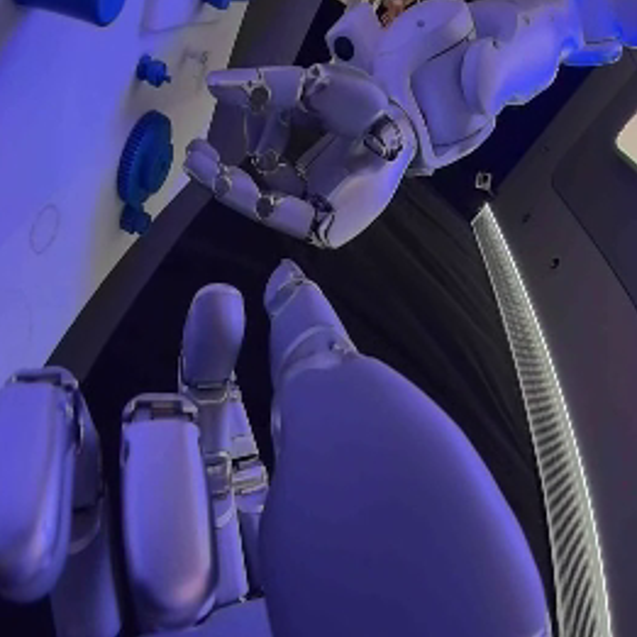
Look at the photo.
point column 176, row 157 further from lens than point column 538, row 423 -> No
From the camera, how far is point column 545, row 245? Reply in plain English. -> Point column 545, row 245 lies at roughly 216.2 centimetres from the camera.
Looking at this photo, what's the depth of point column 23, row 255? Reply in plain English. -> In camera coordinates, point column 23, row 255 has a depth of 13.3 centimetres.
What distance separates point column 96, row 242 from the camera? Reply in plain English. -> The camera is separated from point column 96, row 242 by 21.4 centimetres.
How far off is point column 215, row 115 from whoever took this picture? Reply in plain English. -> Along the camera's viewing axis, point column 215, row 115 is 39.1 centimetres out.
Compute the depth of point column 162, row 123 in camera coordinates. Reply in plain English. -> The camera sees point column 162, row 123 at a depth of 22.3 centimetres.
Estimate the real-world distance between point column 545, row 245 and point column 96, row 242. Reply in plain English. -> Taking depth into account, point column 545, row 245 and point column 96, row 242 are 272.8 centimetres apart.
